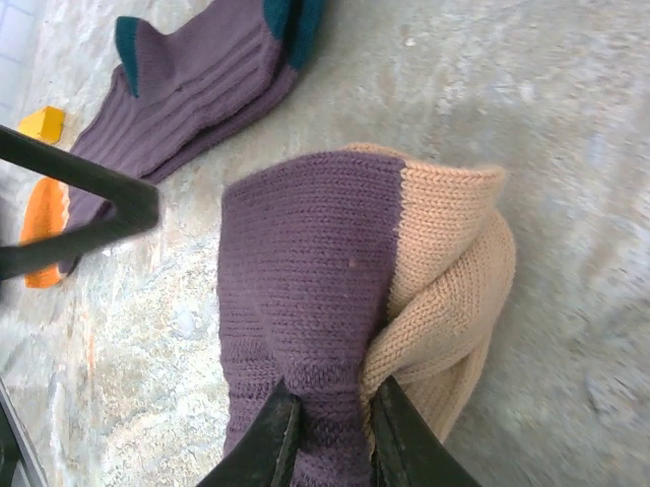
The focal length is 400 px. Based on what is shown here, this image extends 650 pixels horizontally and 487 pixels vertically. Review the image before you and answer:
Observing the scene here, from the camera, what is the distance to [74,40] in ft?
1.268

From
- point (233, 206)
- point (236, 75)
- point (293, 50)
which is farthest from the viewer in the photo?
point (236, 75)

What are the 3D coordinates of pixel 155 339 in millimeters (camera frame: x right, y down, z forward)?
(-91, 50, 208)

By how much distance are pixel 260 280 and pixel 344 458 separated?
0.125ft

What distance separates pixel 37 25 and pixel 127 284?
1.563 ft

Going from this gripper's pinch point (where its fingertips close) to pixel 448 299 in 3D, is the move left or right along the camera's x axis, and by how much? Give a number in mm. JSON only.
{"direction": "right", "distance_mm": 22}

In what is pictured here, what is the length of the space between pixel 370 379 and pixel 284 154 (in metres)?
0.112

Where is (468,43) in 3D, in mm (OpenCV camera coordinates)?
(43, -61, 120)

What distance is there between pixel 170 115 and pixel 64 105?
24.6 cm

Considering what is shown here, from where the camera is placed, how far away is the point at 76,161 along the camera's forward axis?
0.428 feet

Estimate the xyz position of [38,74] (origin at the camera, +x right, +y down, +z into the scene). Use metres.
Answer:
(-0.339, -0.198, 0.459)

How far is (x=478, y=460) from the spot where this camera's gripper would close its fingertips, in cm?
4.2

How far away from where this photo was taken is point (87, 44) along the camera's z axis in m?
0.358

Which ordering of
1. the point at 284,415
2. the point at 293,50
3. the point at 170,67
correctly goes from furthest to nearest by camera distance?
1. the point at 170,67
2. the point at 293,50
3. the point at 284,415

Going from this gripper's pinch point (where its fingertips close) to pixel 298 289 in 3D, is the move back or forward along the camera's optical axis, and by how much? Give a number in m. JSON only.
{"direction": "back", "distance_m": 0.017}

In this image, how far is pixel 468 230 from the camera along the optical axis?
0.077 m

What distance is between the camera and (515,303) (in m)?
0.101

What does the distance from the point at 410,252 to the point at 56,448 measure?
31.1 cm

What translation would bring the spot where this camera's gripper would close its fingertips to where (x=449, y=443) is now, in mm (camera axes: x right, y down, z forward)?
(30, 19, 11)

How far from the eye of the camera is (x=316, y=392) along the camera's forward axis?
74 mm

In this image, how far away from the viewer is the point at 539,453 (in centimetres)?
9.3

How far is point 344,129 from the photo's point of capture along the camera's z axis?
0.146 m

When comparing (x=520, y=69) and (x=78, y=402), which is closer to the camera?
(x=520, y=69)

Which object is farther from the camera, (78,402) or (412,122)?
(78,402)

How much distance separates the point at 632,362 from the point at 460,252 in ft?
0.150

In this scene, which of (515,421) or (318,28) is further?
(318,28)

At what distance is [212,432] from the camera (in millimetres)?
168
